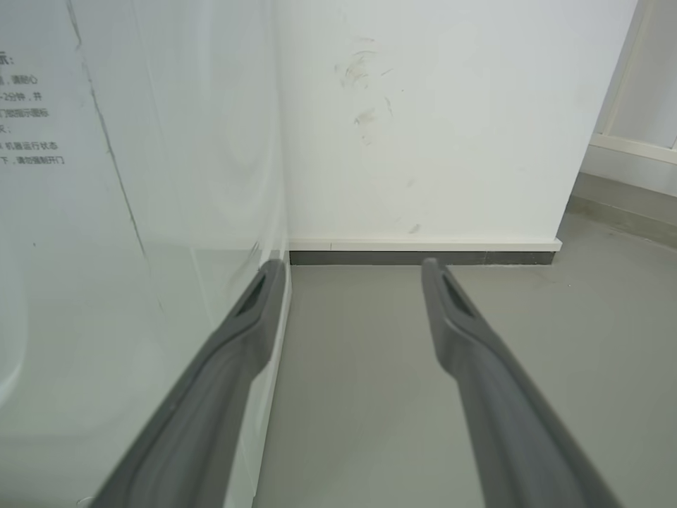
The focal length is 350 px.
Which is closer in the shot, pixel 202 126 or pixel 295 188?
pixel 202 126

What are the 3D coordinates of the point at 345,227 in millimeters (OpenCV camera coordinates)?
(17, -69, 904)

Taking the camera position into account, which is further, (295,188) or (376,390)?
(295,188)

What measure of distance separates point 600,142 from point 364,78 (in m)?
0.99

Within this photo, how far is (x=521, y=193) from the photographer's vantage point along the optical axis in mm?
832

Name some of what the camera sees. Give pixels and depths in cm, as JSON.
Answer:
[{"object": "washing machine", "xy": [39, 246], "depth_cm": 18.1}]

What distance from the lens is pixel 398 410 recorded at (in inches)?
22.79

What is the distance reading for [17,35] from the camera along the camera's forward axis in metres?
0.13

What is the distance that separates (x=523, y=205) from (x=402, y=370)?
1.695 ft

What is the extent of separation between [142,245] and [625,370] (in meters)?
0.82

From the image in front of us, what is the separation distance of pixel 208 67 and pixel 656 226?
1.33 metres

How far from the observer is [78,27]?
0.13 meters

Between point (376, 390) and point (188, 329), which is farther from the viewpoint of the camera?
point (376, 390)

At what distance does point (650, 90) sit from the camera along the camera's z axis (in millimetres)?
1056

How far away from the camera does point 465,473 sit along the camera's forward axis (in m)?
0.49

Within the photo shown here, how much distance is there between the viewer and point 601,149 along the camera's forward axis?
1.22 metres

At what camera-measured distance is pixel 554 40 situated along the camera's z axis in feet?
2.16

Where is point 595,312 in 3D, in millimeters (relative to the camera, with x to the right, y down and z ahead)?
(592, 134, 778)
